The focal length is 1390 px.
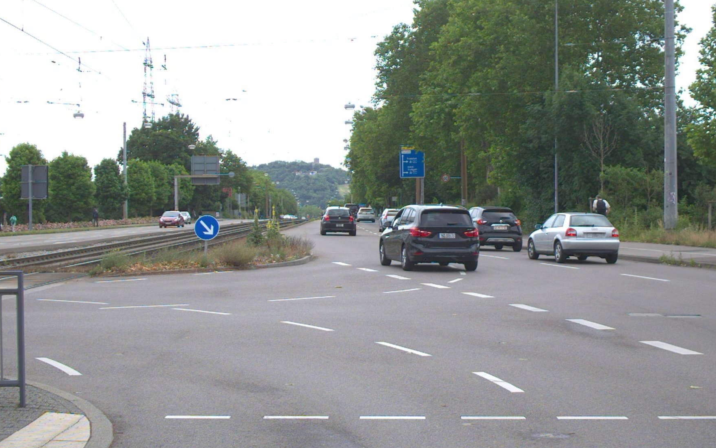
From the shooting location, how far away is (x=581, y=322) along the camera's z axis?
63.2ft

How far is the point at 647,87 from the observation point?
6809 centimetres

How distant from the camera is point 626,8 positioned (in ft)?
222

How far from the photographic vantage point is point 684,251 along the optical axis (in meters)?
43.9

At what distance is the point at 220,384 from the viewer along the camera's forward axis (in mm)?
12571

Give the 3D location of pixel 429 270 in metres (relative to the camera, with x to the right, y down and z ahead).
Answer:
(1.69, 1.09, 32.78)

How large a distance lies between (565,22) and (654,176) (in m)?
13.7

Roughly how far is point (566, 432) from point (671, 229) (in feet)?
137

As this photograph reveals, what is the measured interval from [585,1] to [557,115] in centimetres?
600

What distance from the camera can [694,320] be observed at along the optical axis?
1967 centimetres

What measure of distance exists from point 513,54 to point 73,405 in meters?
57.3

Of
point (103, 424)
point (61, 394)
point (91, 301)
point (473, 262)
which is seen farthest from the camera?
point (473, 262)

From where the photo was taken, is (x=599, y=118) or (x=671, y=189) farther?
(x=599, y=118)

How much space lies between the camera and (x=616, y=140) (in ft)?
206

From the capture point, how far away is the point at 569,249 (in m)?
39.0

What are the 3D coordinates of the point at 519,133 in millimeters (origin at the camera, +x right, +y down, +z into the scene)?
(8126, -4532, 70113)

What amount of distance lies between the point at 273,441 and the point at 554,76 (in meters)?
58.7

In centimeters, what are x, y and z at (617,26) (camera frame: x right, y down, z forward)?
(1233, -931, 6607)

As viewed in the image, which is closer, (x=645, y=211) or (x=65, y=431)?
(x=65, y=431)

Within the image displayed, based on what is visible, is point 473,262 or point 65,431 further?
point 473,262

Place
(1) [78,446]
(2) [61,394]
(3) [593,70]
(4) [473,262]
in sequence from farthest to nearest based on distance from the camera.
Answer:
(3) [593,70] → (4) [473,262] → (2) [61,394] → (1) [78,446]

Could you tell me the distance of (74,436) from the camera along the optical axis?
374 inches

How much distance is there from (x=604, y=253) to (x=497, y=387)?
2655 cm
